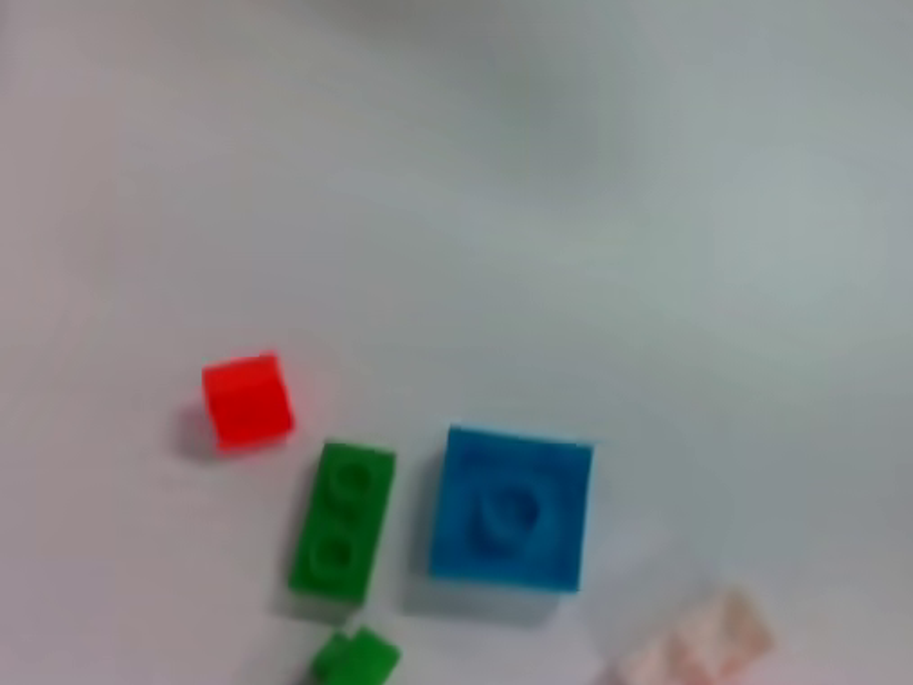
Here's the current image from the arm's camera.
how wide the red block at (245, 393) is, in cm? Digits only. 1.6
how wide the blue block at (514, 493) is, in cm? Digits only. 3.1
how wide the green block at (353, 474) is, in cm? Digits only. 1.5
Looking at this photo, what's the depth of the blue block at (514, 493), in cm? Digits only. 23.5
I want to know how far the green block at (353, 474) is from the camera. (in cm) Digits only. 23.2
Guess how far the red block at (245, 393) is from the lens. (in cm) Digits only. 22.9
